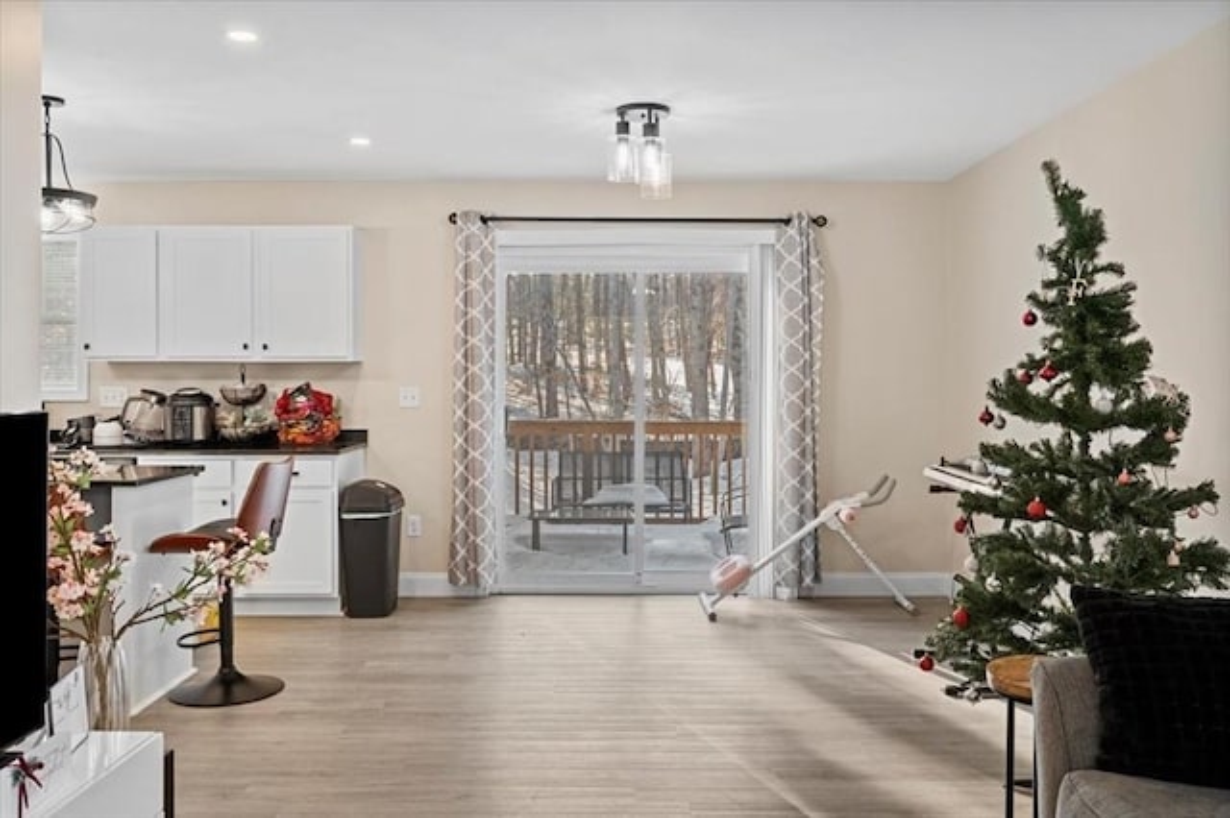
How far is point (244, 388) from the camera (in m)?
6.27
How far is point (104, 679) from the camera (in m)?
2.54
